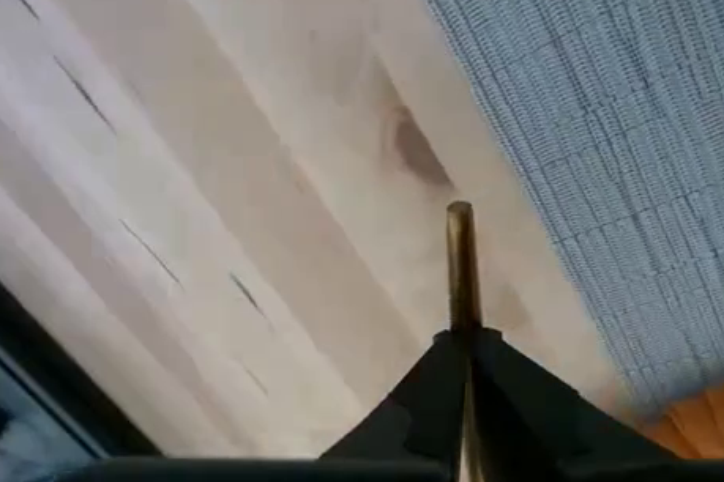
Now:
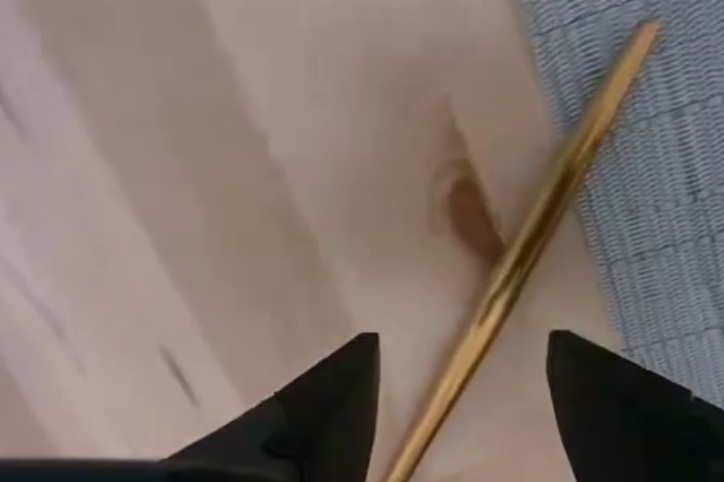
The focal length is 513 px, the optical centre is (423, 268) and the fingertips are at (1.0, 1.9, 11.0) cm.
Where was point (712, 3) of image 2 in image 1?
out of view
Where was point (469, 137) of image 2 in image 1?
[401, 89]
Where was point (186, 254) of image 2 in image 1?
[231, 205]
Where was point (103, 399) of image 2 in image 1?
[202, 315]
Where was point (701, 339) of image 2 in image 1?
[617, 227]
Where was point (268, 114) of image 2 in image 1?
[262, 96]
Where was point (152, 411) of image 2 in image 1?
[234, 321]
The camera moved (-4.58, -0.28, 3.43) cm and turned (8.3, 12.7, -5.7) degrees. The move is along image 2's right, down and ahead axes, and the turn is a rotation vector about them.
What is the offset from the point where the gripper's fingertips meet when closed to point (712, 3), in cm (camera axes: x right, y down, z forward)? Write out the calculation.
Match in image 1: out of view, so can't triangulate
Estimated depth ≈ 10.1 cm
Right of the camera = (x - centre x) * depth / focal length = (712 - 423) * 10.1 / 513 = 5.7 cm
Down from the camera = (y - centre y) * depth / focal length = (3 - 268) * 10.1 / 513 = -5.2 cm
From the fingertips = (right, down, depth) - fingertips = (5.7, -5.2, 10.1) - (1.0, 1.9, 11.0) = (4.7, -7.1, -0.9) cm
Between the fingers? no
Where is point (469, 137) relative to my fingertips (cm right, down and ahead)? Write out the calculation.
Match in image 1: (401, 89)
Lens distortion: small
With the camera's turn undone = (401, 89) rotated by (-8.3, -12.7, 5.7) degrees = (302, 158)
Parallax in x = 302 - 469 = -167 px
Pixels from centre = 302 - 423 = -121 px
Depth = (focal length * move right - pixels from centre * move ahead) / parallax = (513 * (-4.58) - (-121) * 3.43) / (-167) = (-2349.54 - (-415.03)) / (-167) = -1934.51 / (-167) = 11.6 cm
Right of the camera = (x - centre x) * depth / focal length = (469 - 423) * 11.6 / 513 = 1.0 cm
Down from the camera = (y - centre y) * depth / focal length = (137 - 268) * 11.6 / 513 = -3.0 cm
From the fingertips = (right, down, depth) - fingertips = (1.0, -3.0, 11.6) - (1.0, 1.9, 11.0) = (0.0, -4.9, 0.6) cm
Between the fingers? no
